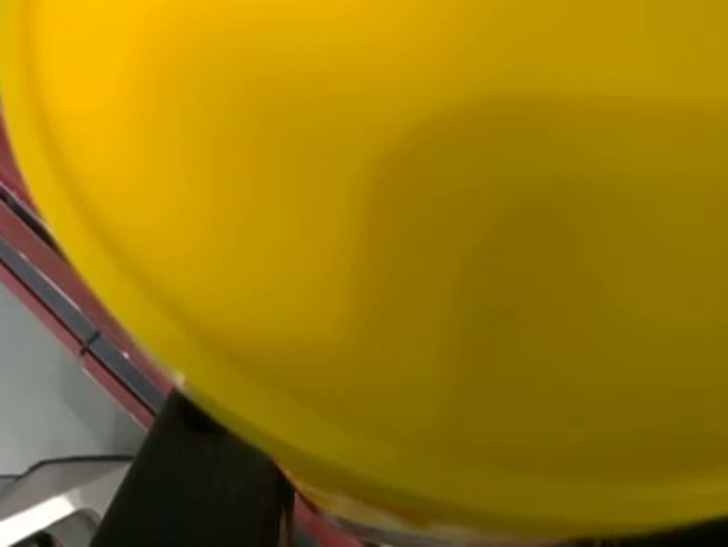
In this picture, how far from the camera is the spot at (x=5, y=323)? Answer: 46.6 inches
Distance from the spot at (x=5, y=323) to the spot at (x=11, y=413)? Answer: 6.0 inches
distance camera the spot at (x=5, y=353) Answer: 46.2 inches
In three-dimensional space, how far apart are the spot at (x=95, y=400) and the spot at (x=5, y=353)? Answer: 7.1 inches
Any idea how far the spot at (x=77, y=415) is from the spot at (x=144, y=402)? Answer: 5.0 inches
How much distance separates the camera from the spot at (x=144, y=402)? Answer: 43.6 inches
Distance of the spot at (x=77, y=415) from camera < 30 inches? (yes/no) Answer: no
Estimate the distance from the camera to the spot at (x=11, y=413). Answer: 45.3 inches
